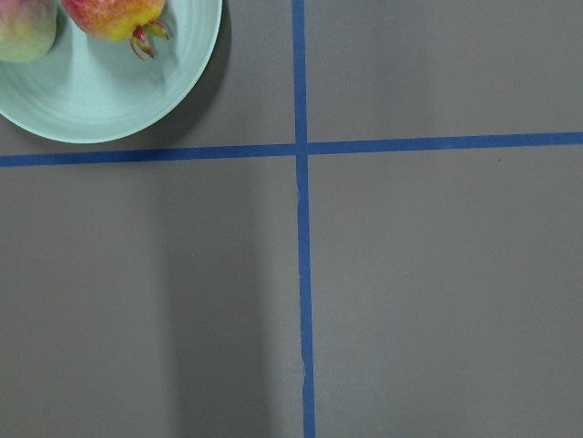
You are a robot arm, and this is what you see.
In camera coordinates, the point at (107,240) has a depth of 14.8in.
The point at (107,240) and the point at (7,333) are 5.2in apart.
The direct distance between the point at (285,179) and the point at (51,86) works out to 8.6in.
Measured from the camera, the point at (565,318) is 14.0in away.
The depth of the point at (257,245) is 14.5in.
